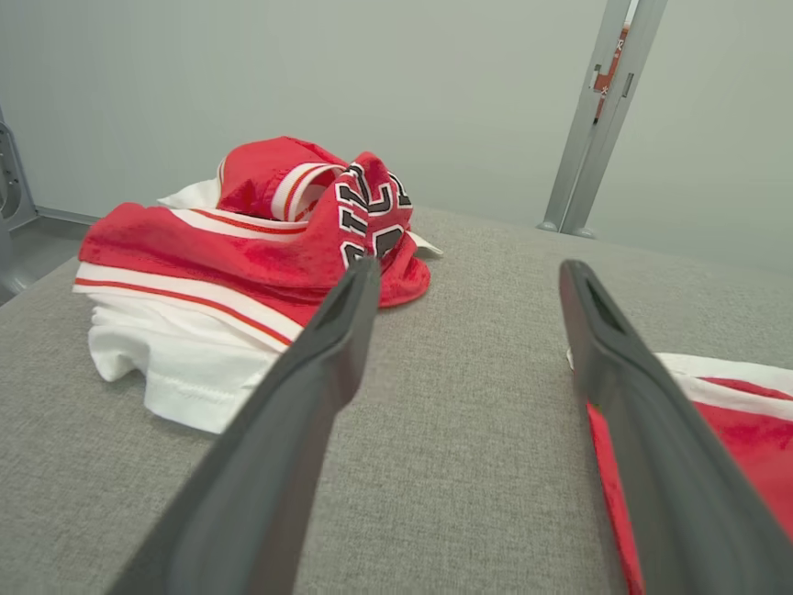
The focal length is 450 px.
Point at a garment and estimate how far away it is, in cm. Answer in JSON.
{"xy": [208, 275], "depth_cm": 24.9}
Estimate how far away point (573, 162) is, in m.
0.72
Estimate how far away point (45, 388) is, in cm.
22.0
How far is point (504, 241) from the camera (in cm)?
41.9
